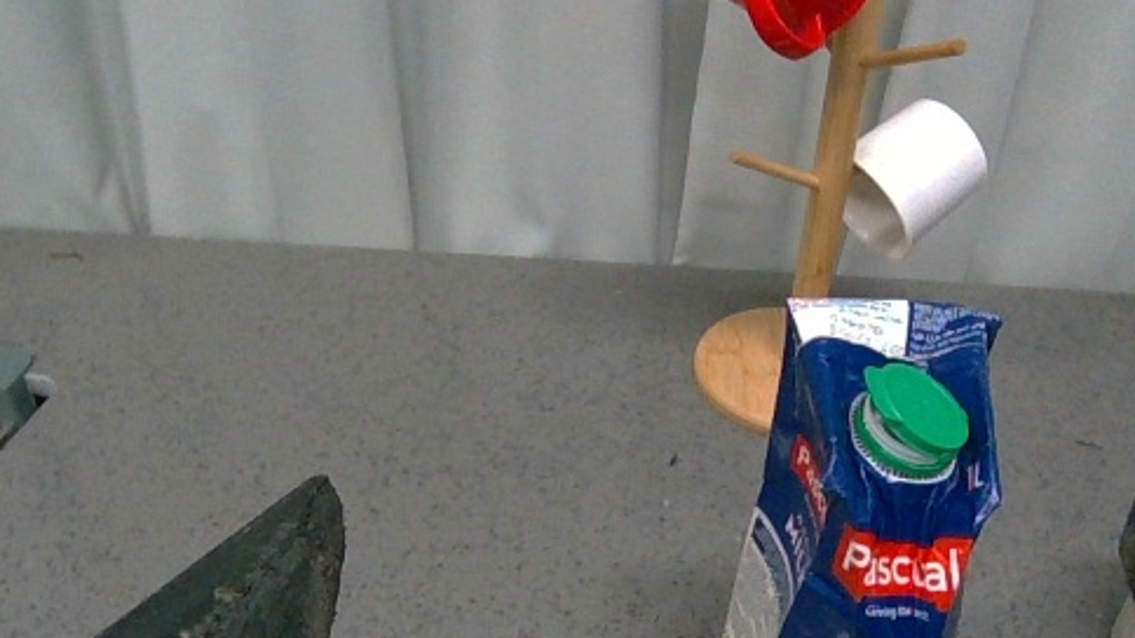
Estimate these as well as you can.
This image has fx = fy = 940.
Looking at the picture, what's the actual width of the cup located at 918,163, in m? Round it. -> 0.06 m
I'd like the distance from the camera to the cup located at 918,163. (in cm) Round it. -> 51 cm
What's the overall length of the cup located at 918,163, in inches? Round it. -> 4 in
